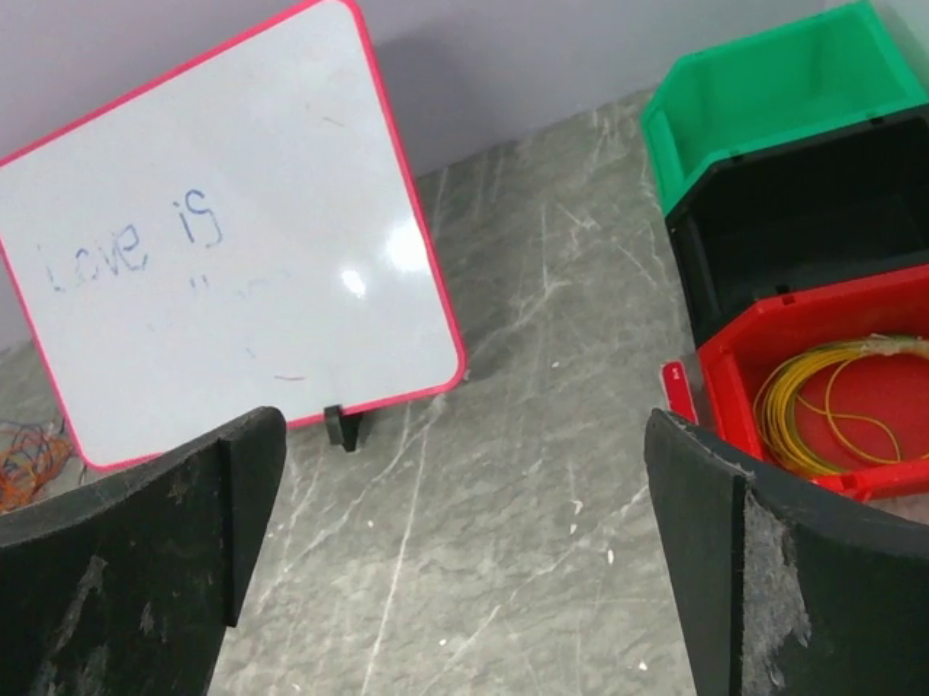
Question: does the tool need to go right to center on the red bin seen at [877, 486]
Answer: Yes

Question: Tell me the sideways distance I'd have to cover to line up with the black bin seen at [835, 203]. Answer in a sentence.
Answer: With respect to the gripper tips, the lateral displacement of the black bin seen at [835, 203] is 26.9 cm right.

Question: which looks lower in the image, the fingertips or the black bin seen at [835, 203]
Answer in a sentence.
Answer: In the image, the fingertips appear lower than the black bin seen at [835, 203].

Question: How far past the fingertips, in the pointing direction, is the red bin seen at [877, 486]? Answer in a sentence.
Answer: The remaining forward travel before the fingers are even with the red bin seen at [877, 486] is 6.9 cm.

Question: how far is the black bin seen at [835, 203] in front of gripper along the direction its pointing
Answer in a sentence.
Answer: In the pointing direction, the distance still to close between the jaws and the black bin seen at [835, 203] is 30.8 cm.

